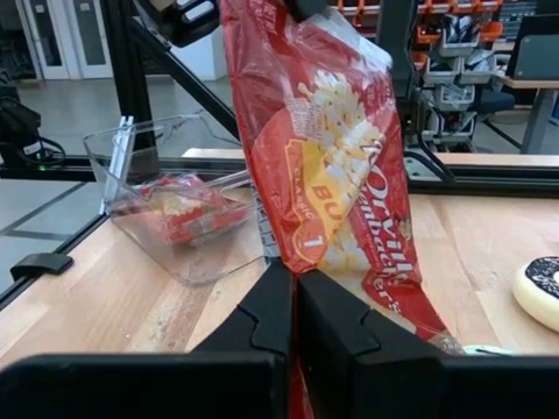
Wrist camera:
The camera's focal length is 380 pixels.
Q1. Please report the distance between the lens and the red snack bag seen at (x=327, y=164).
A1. The camera is 11.9cm from the red snack bag seen at (x=327, y=164).

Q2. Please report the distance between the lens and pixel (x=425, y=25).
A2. The camera is 183.9cm from pixel (x=425, y=25).

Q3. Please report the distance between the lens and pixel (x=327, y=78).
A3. The camera is 12.6cm from pixel (x=327, y=78).

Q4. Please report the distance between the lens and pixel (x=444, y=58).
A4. The camera is 184.0cm from pixel (x=444, y=58).

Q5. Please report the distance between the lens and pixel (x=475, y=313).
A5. The camera is 31.8cm from pixel (x=475, y=313).

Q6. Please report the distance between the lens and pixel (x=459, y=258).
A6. The camera is 38.9cm from pixel (x=459, y=258).

